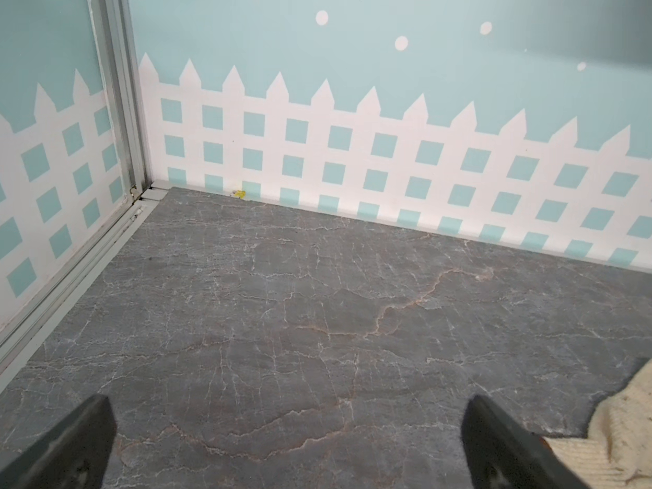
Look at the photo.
Pixel (125, 467) appears at a camera distance of 231 millimetres.
The image puts pixel (635, 74) at a depth of 419 millimetres.
From the viewpoint of this photo, pixel (606, 237) is 537 millimetres away.
How much farther pixel (179, 214) is than pixel (499, 465) from the camera: 354 millimetres.
